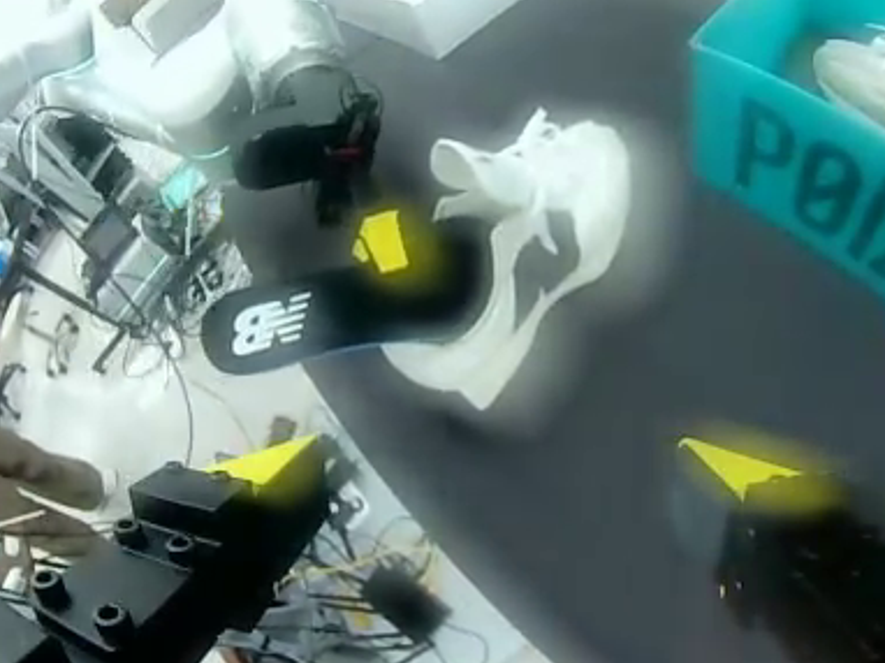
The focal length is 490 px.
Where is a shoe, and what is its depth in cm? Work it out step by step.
Position in the image: (564, 177)
Edge pixels: (475, 405), (546, 115)
Size in the image = √((546 - 475)² + (405 - 115)²) = 299 px
True size ≈ 24.8 cm
Depth = focal length · true size / size in the image = 490 · 24.8 / 299 = 40.6 cm
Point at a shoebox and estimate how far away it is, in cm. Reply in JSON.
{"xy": [862, 184], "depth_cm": 27.2}
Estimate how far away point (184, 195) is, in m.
1.96
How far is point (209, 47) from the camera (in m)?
0.37
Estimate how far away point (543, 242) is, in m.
0.38
